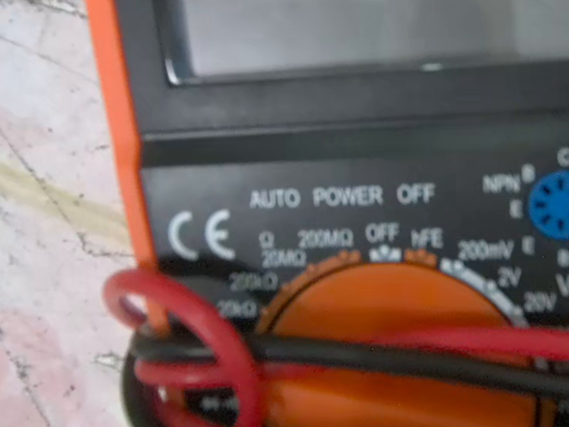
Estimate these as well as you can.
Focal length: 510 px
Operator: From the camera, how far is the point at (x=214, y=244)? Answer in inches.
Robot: 3.0
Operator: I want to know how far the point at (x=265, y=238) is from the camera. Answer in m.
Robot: 0.074
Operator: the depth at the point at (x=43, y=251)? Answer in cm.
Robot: 14.2
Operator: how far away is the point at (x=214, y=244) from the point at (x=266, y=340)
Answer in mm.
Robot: 14
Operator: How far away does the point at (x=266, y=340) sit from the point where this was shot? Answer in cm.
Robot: 7.4
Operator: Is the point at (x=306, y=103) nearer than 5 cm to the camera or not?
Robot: No.
